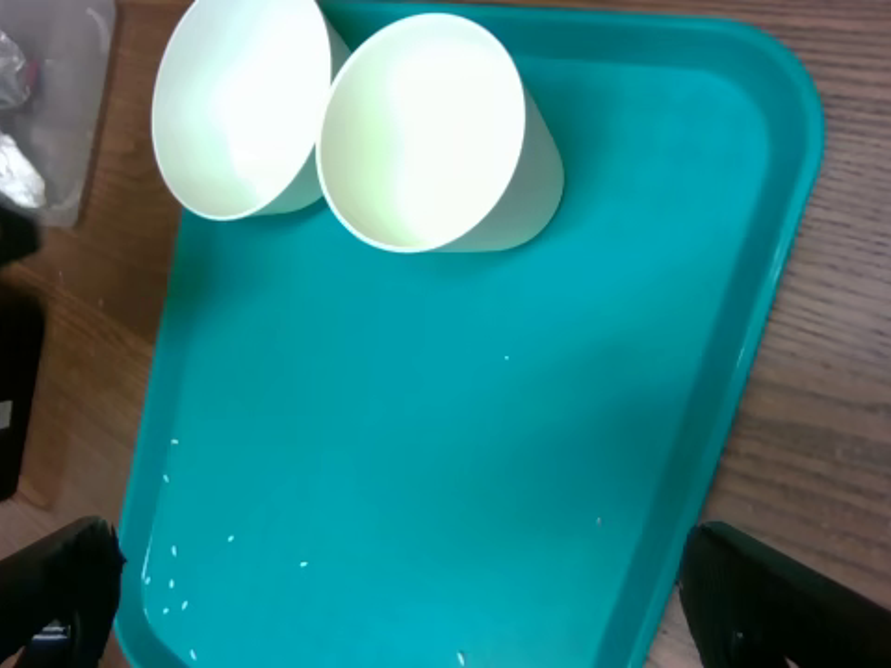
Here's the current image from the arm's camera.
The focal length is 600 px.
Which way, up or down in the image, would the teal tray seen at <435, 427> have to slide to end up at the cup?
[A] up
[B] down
[A] up

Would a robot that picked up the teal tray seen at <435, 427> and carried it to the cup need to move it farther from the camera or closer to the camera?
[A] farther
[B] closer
[B] closer

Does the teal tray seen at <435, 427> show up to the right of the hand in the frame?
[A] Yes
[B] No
[A] Yes

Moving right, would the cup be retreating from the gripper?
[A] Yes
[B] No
[A] Yes

